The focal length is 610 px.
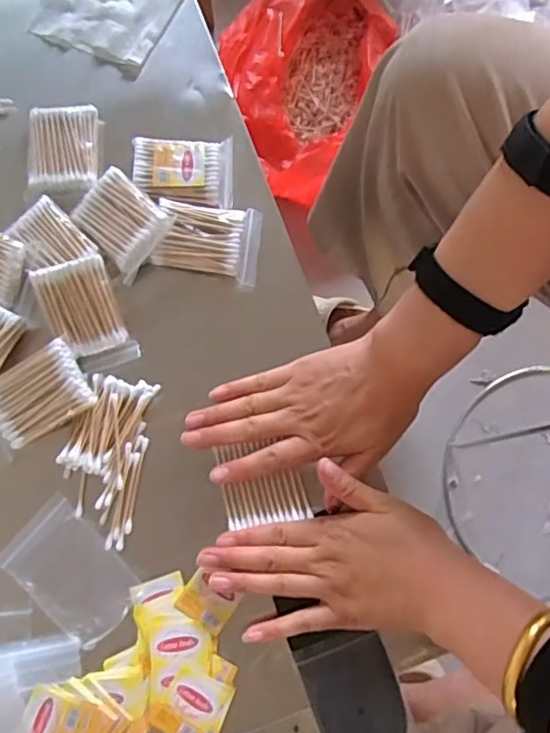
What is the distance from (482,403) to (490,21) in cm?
60.7

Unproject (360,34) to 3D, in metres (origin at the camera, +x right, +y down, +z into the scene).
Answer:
(0.146, -0.568, 1.026)

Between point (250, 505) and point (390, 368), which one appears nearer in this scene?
point (390, 368)

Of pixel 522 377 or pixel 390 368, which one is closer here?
pixel 390 368

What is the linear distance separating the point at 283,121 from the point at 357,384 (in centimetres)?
65.9

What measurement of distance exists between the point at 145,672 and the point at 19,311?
288mm

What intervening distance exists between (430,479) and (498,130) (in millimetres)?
595

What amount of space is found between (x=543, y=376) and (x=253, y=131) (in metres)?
0.575

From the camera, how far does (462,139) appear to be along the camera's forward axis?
0.453 meters

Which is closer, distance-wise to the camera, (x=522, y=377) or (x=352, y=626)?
(x=352, y=626)

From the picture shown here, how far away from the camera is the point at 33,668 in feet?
1.450

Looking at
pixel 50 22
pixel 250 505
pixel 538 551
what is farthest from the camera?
pixel 538 551

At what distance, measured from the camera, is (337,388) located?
45.2cm

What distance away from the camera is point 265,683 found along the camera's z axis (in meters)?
0.452

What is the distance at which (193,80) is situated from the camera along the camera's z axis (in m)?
0.547

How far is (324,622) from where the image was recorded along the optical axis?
0.442 m

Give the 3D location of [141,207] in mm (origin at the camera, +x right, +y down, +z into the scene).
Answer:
(-106, -126, 480)

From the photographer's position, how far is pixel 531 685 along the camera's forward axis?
0.346 m

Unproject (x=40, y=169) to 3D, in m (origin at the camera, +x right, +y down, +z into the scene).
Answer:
(-0.197, -0.166, 0.507)

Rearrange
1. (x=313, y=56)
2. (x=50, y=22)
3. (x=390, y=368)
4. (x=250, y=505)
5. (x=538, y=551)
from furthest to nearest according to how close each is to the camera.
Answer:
(x=313, y=56) > (x=538, y=551) > (x=50, y=22) > (x=250, y=505) > (x=390, y=368)

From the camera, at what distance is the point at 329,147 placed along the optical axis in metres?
0.874

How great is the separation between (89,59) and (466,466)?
0.732 metres

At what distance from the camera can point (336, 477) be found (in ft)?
1.466
